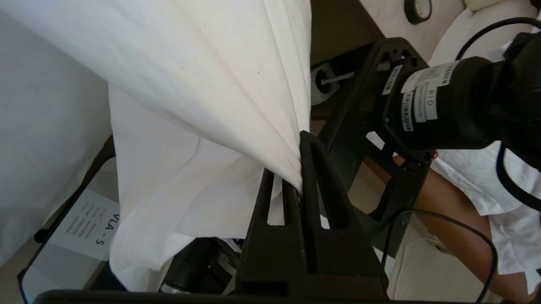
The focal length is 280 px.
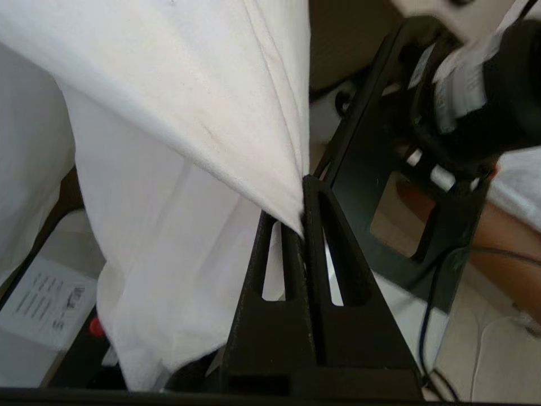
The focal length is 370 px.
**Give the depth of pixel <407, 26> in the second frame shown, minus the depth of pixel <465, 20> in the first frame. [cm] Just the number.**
-25.8

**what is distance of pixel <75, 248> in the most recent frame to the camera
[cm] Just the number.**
55.4

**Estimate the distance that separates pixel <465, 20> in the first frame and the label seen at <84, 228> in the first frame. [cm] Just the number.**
90.0

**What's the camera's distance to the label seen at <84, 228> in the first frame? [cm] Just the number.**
53.0

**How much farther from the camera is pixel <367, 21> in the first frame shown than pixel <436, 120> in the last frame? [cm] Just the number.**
19.4

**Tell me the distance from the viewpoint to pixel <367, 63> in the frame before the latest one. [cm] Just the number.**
31.7

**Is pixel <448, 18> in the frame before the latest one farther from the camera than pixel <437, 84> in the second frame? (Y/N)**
Y.

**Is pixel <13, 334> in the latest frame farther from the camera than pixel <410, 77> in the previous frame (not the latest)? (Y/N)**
Y.

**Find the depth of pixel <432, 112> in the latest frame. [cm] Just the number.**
28.8

